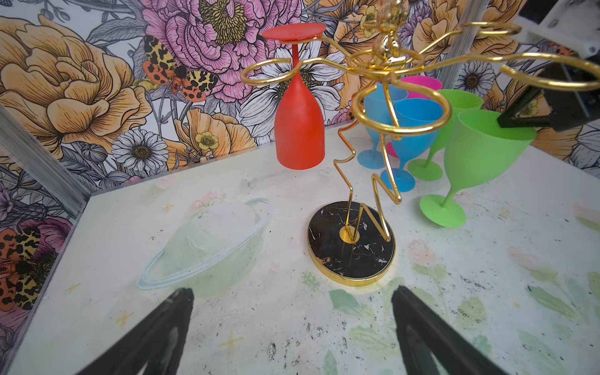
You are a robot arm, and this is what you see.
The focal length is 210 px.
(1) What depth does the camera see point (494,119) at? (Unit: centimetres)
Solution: 31.2
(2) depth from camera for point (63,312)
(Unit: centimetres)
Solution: 35.1
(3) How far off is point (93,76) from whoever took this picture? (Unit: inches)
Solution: 17.6
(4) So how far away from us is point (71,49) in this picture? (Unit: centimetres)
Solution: 41.2
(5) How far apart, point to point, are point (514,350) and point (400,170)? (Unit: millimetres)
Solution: 330
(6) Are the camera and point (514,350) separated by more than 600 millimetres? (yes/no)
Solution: No
